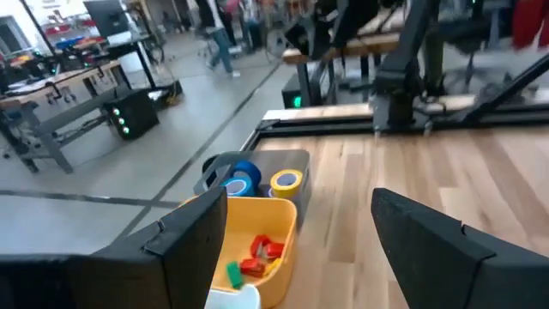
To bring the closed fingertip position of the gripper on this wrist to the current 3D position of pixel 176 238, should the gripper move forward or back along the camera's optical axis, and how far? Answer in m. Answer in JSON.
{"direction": "back", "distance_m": 0.043}

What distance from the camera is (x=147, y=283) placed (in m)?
0.055

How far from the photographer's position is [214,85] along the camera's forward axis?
15.472 ft

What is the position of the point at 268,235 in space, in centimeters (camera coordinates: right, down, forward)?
(-1.2, 13.0, 46.1)

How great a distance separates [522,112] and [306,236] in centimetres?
56.3

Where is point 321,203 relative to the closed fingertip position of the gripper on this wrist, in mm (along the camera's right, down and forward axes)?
(73, 68, 409)

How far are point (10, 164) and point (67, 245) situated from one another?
253.2 cm

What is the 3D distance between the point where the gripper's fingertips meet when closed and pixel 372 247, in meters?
0.351

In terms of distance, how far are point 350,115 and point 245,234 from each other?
0.452 m

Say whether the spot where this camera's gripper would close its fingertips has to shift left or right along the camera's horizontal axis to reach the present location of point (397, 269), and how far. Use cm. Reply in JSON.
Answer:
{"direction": "right", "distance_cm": 2.9}

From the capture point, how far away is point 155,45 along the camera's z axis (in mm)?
4727

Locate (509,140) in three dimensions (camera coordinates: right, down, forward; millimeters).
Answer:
(472, -34, 557)

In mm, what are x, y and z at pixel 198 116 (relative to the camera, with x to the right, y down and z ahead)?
(-1023, -534, 3651)

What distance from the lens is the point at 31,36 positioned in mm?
3578

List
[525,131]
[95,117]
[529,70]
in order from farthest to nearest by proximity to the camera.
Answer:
[95,117] → [525,131] → [529,70]

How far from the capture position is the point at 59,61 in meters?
3.384

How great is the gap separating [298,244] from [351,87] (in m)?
2.521

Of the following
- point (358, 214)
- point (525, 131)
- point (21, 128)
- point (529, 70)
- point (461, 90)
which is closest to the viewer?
point (358, 214)

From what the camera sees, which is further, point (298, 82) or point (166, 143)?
point (166, 143)

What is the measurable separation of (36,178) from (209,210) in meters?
3.876

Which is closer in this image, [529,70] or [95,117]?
[529,70]

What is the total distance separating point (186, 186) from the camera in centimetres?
227.1

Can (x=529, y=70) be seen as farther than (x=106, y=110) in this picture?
No

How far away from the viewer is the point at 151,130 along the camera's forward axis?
140.08 inches

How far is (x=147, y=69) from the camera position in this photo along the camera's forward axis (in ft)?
13.770

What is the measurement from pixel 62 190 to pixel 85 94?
1.438 metres

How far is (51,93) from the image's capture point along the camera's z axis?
277.7 cm
